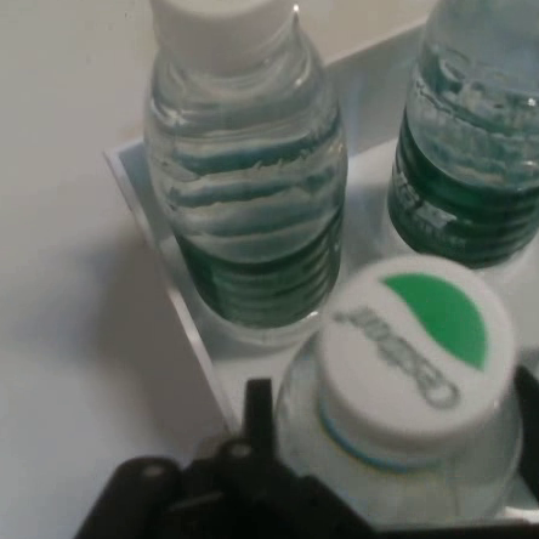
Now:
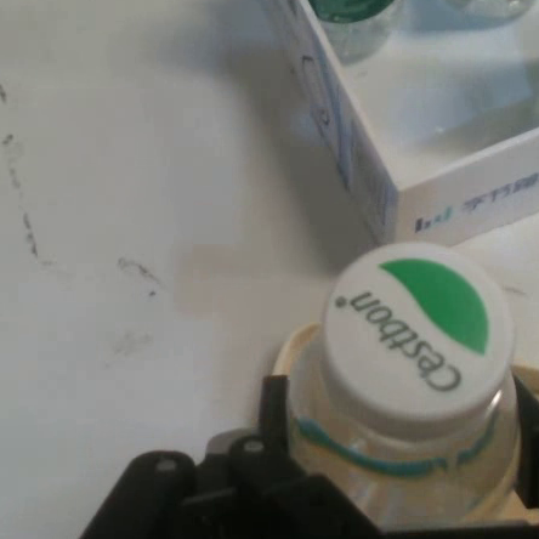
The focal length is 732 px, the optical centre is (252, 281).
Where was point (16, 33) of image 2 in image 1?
out of view
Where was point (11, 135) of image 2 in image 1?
out of view
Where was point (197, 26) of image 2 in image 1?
[70, 291]
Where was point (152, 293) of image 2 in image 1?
out of view
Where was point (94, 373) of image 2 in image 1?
out of view
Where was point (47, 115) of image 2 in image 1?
out of view
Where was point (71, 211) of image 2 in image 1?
out of view
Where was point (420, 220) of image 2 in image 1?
out of view
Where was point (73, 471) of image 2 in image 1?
out of view
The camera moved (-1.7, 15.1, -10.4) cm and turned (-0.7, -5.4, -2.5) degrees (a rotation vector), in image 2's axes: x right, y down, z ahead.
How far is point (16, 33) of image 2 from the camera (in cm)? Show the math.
Match in image 1: out of view, so can't triangulate
Estimated depth ≈ 45.8 cm
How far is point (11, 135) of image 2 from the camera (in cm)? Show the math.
Match in image 1: out of view, so can't triangulate
Estimated depth ≈ 42.8 cm
